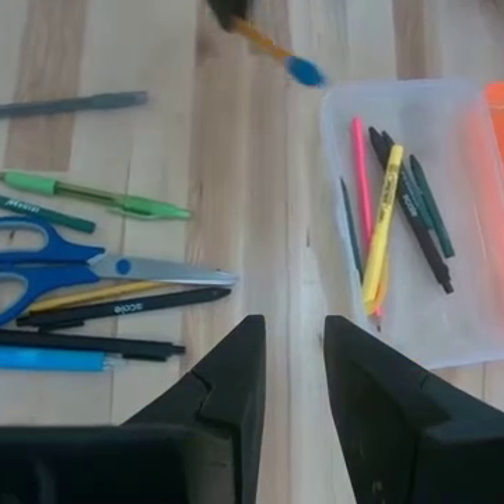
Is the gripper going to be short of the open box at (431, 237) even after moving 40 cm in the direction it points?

no

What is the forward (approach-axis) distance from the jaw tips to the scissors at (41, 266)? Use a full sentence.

The along-axis distance from the fingertips to the scissors at (41, 266) works out to 7.6 in.

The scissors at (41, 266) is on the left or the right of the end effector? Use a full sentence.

To center on the scissors at (41, 266), the arm must translate left.

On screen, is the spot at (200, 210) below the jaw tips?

No.

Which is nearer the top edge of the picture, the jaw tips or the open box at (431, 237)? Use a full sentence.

The open box at (431, 237) is closer to the top edge than the jaw tips.

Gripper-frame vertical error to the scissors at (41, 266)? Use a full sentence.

The TCP, moving up or down in the tool frame to center on the scissors at (41, 266), needs to go 2.4 in down.

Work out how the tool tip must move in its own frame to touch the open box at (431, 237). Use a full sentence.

The TCP reaches the open box at (431, 237) after a tool-frame translation of 5.2 in right, 2.3 in down and 9.8 in forward.

